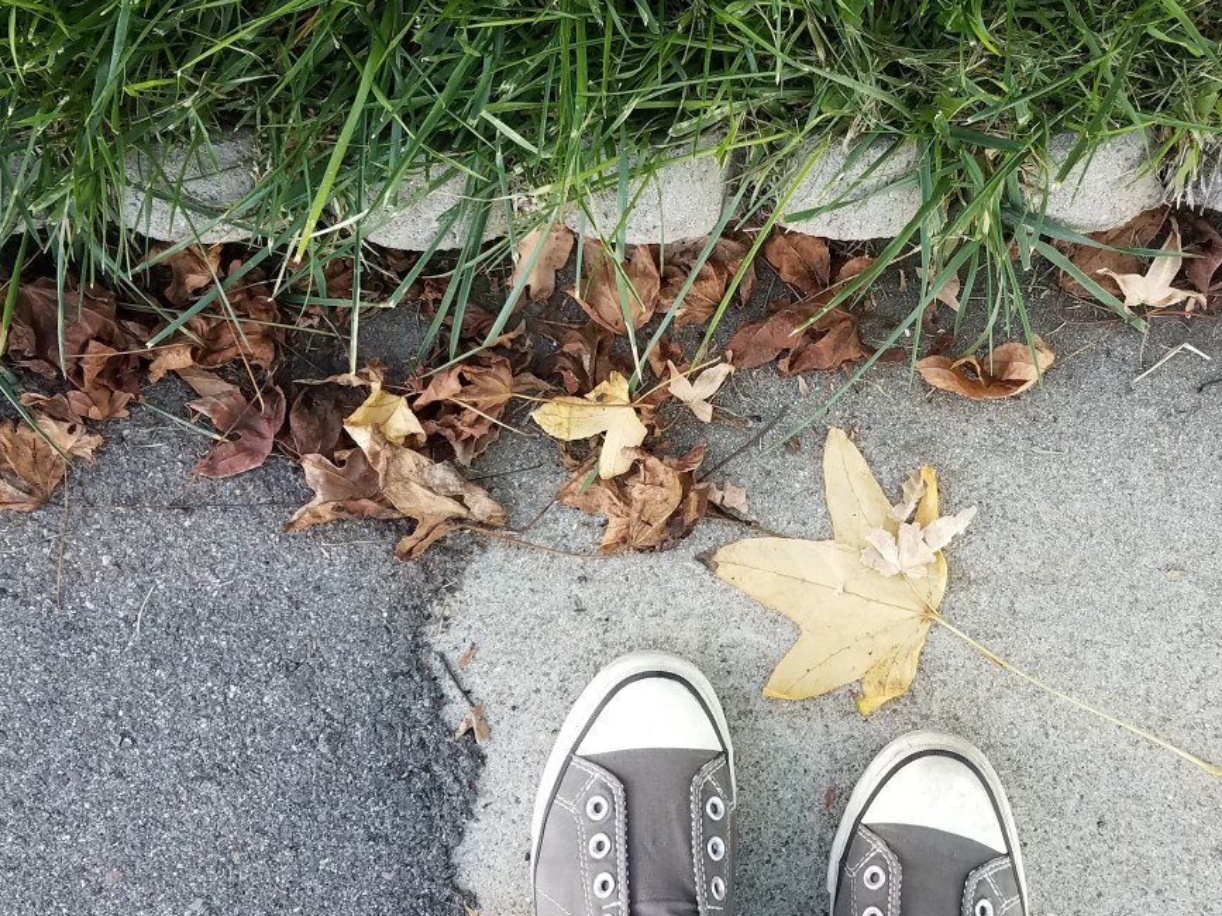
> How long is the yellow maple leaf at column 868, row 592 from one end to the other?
10.6 inches
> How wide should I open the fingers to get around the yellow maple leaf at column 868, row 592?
5.0 inches
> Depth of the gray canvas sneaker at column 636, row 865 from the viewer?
27.5 inches
